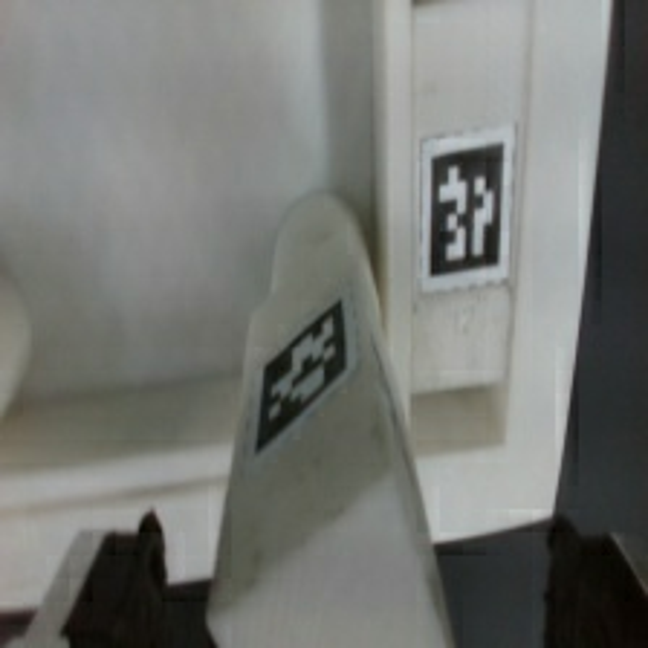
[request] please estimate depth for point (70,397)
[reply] 16.4 centimetres
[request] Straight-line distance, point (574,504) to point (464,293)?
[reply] 10.0 centimetres
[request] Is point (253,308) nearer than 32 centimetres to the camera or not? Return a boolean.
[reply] True
